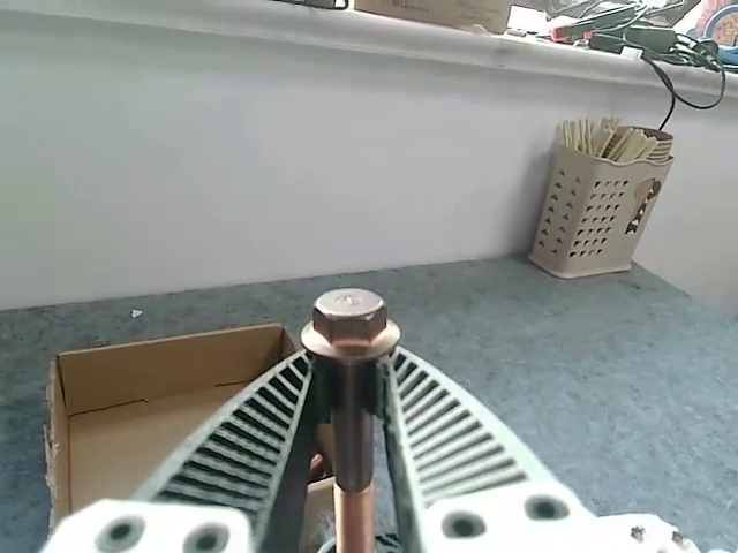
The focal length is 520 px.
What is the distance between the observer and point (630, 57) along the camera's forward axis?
2.027 ft

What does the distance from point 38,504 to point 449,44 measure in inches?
18.87

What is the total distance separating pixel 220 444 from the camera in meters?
0.10

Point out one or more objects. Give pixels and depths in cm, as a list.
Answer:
- beige slotted holder (594, 202): 60.7 cm
- box (173, 350): 36.5 cm
- copper bolt (351, 330): 11.3 cm

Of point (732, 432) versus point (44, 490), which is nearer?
point (44, 490)

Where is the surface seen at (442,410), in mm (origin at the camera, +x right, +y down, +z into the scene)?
(14, 26, 101)

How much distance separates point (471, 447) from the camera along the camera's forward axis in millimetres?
94

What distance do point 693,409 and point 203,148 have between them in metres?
0.49

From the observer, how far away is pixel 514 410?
429 millimetres

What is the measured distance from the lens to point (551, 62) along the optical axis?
56.1 cm

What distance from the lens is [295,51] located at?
451mm

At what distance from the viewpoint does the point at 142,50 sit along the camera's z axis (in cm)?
39.9

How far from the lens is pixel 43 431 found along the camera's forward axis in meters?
0.34

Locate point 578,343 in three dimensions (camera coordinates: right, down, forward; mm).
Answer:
(215, 69, 535)

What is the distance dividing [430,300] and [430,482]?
490 millimetres

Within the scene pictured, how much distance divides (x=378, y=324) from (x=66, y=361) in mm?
294

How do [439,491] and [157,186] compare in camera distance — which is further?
[157,186]

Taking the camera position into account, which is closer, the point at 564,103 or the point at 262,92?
the point at 262,92
